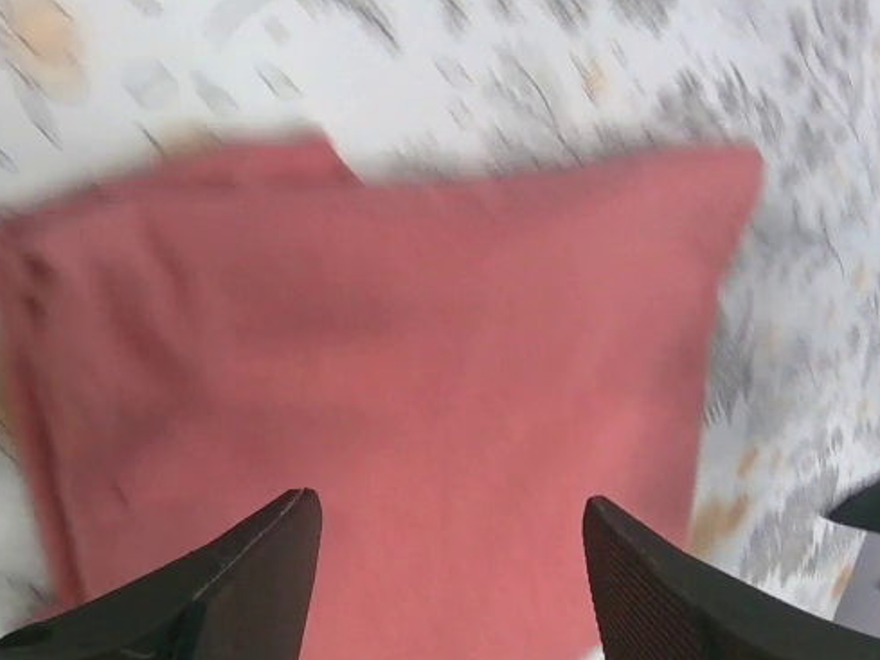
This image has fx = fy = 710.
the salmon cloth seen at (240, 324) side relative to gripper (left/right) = Left
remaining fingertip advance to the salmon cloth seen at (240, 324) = 0.037 metres
